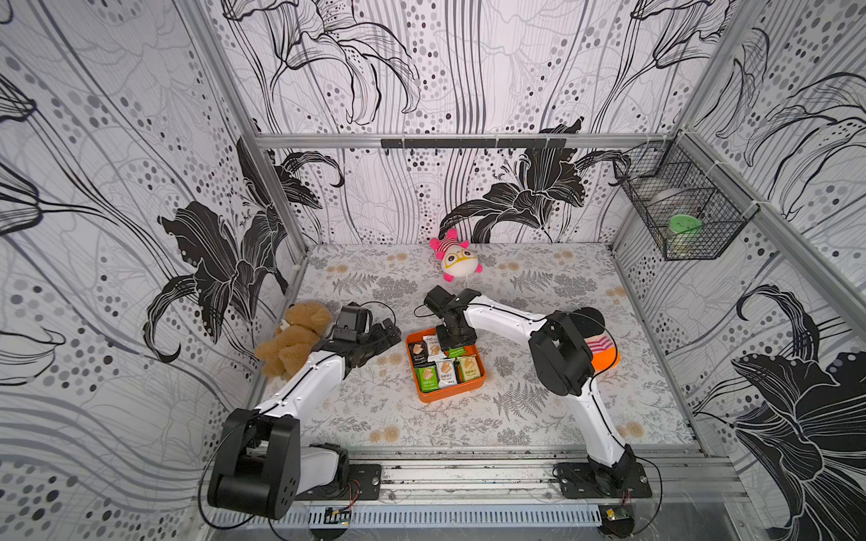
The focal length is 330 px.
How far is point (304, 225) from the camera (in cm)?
119.9
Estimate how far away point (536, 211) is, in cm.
116.2
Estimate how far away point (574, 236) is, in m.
1.252
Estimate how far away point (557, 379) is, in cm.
56.3
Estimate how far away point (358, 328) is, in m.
0.710
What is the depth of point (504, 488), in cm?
74.7
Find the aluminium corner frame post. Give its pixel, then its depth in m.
(266, 171), 0.995 m
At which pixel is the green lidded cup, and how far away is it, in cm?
(684, 227), 80.3 cm
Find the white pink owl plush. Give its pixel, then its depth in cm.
(457, 260), 109.8 cm
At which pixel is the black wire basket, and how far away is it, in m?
(692, 208), 0.826 m
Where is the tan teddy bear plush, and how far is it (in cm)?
(305, 321), 93.0 cm
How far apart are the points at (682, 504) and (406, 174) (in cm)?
109.5
